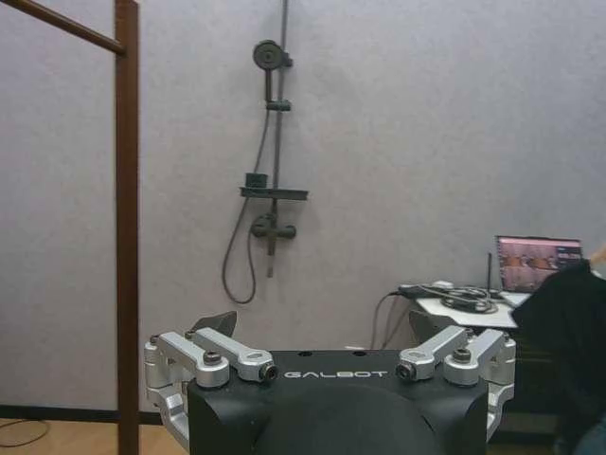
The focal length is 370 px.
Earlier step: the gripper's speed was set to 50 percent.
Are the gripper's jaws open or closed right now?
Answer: Open, spread wide apart
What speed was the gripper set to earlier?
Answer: The gripper's speed was set to 50 percent.
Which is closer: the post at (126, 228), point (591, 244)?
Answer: post at (126, 228)
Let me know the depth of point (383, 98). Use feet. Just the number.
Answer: 5.3
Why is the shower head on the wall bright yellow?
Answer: It's not yellow; it's dark grey or black.
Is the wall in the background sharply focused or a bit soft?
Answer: A bit soft
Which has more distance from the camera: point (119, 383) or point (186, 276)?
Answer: point (186, 276)
